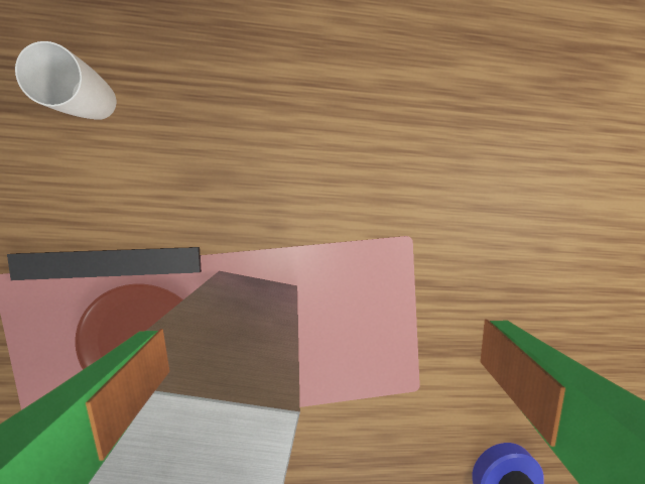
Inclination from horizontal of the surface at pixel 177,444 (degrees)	0°
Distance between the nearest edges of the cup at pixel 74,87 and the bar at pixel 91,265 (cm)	13.8 centimeters
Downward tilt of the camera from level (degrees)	82°
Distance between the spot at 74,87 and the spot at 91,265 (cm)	18.8 centimeters
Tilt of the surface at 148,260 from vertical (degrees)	90°
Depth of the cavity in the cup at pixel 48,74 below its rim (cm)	5.7 centimeters
